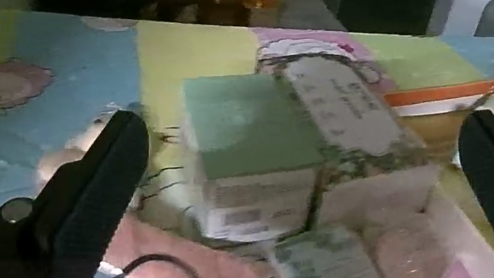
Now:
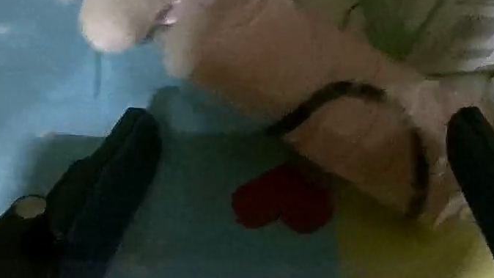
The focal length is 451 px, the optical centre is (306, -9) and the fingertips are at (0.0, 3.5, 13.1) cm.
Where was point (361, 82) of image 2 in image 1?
[162, 254]
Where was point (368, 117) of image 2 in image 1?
[166, 272]
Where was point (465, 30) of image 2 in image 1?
[234, 220]
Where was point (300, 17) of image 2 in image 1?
[126, 224]
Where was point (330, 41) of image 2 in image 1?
[144, 234]
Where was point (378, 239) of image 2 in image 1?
out of view
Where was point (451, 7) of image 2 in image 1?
[214, 211]
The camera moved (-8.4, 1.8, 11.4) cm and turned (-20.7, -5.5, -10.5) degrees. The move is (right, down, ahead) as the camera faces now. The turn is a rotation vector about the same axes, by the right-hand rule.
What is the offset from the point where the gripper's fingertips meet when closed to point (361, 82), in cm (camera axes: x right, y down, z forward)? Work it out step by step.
Same point in image 1: (162, 254)
Lens distortion: too large to triangulate
Depth by eye ~ 11.6 cm
Right of the camera = (x - centre x) * depth / focal length = (361 - 306) * 11.6 / 451 = 1.4 cm
Down from the camera = (y - centre y) * depth / focal length = (82 - (-9)) * 11.6 / 451 = 2.3 cm
From the fingertips = (right, down, depth) - fingertips = (1.4, 2.3, 11.6) - (0.0, 3.5, 13.1) = (1.4, -1.2, -1.5) cm
Is that point where the fingertips would close? maybe
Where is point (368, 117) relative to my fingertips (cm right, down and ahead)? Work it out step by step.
Same point in image 1: (166, 272)
Lens distortion: too large to triangulate
Depth by eye ~ 11.1 cm
Right of the camera = (x - centre x) * depth / focal length = (368 - 306) * 11.1 / 451 = 1.5 cm
Down from the camera = (y - centre y) * depth / focal length = (117 - (-9)) * 11.1 / 451 = 3.1 cm
From the fingertips = (right, down, depth) - fingertips = (1.5, 3.1, 11.1) - (0.0, 3.5, 13.1) = (1.5, -0.4, -2.0) cm
Is that point where the fingertips would close? yes
